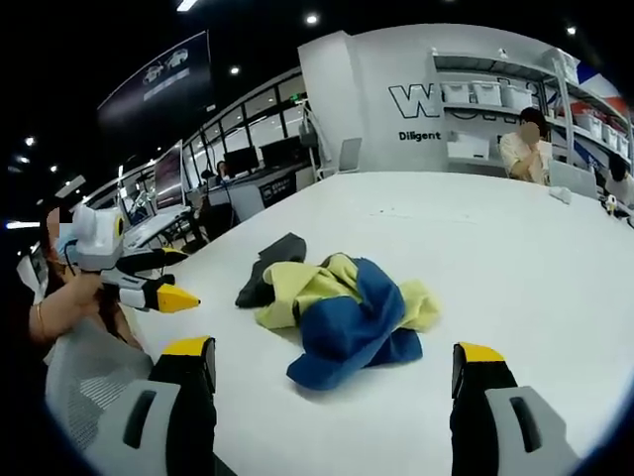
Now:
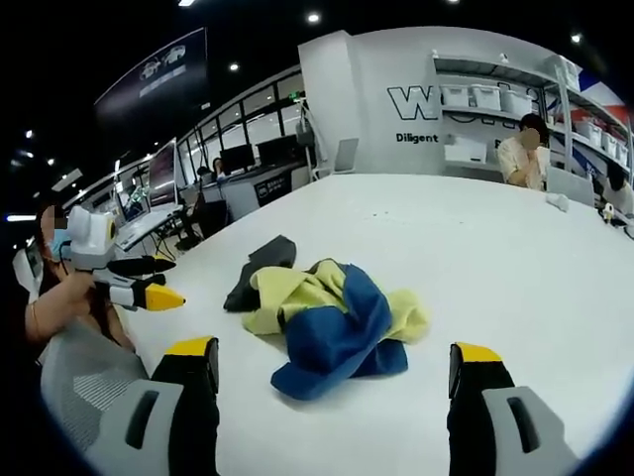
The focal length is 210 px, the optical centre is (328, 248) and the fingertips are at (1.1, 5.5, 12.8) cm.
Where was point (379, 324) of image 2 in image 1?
[393, 313]
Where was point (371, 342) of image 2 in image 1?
[386, 331]
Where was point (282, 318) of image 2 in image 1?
[297, 310]
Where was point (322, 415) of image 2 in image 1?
[337, 406]
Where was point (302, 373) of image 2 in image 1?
[318, 361]
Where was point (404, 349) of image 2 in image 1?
[418, 337]
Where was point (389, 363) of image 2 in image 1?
[403, 351]
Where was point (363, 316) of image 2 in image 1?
[377, 306]
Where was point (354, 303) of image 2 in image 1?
[368, 294]
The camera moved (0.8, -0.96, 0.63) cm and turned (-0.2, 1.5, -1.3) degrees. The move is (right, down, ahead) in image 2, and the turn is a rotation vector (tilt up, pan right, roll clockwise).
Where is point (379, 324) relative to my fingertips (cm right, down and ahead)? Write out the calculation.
Same point in image 1: (393, 313)
Lens distortion: too large to triangulate
Estimated depth ≈ 19.8 cm
Right of the camera ≈ 5.2 cm
Down from the camera ≈ 7.8 cm
Offset = (right, down, depth) - fingertips = (5.2, 7.8, 19.8) - (1.1, 5.5, 12.8) = (4.1, 2.3, 7.0) cm
Between the fingers? no
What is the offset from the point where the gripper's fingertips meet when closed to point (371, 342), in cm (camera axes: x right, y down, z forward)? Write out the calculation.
Same point in image 1: (386, 331)
Lens distortion: too large to triangulate
Estimated depth ≈ 18.1 cm
Right of the camera ≈ 4.1 cm
Down from the camera ≈ 8.9 cm
Offset = (right, down, depth) - fingertips = (4.1, 8.9, 18.1) - (1.1, 5.5, 12.8) = (3.0, 3.4, 5.3) cm
Between the fingers? no
